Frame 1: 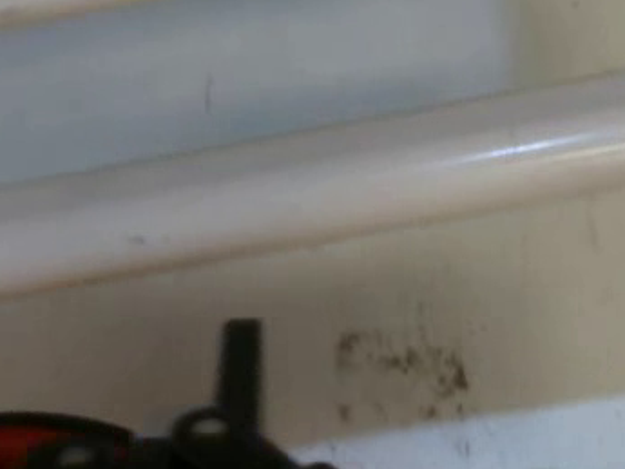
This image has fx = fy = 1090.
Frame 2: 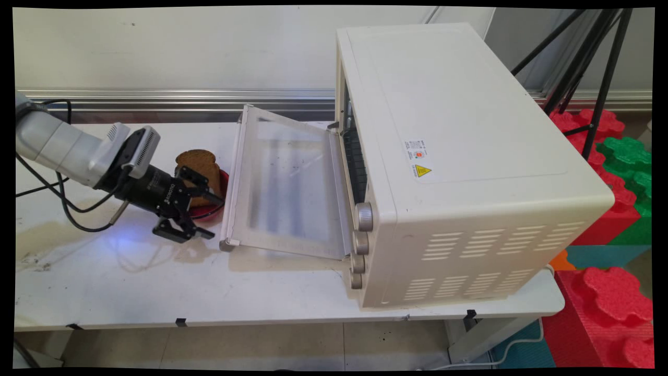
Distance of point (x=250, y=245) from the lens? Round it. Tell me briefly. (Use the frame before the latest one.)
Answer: Its depth is about 19 centimetres.
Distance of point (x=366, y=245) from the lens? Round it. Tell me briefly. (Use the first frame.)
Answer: Roughly 30 centimetres from the viewpoint.
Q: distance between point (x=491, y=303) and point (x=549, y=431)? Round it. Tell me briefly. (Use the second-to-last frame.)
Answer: Estimated: 4 centimetres.
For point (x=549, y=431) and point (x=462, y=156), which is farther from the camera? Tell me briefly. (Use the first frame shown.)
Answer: Looks like point (x=549, y=431).
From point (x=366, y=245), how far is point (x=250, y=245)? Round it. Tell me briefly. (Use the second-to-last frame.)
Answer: It comes to 12 centimetres.
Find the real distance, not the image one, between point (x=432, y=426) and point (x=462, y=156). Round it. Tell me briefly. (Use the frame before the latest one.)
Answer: 12 centimetres or so.
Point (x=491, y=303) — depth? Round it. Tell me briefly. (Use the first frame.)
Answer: It's 29 centimetres away.
